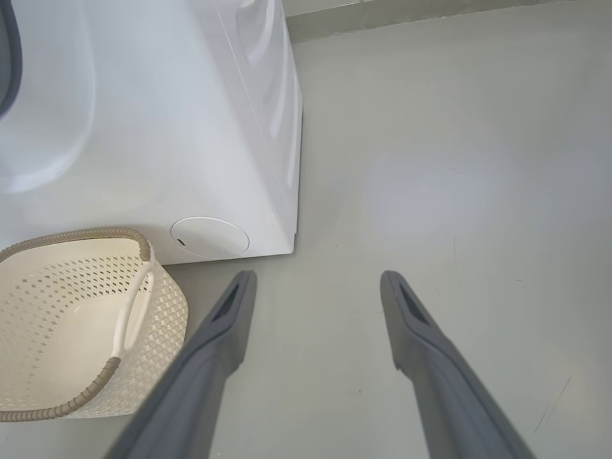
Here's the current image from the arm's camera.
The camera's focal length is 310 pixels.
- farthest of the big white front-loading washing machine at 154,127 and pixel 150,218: Pixel 150,218
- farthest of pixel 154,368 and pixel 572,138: Pixel 572,138
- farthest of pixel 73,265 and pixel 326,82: Pixel 326,82
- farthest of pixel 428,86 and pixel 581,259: Pixel 428,86
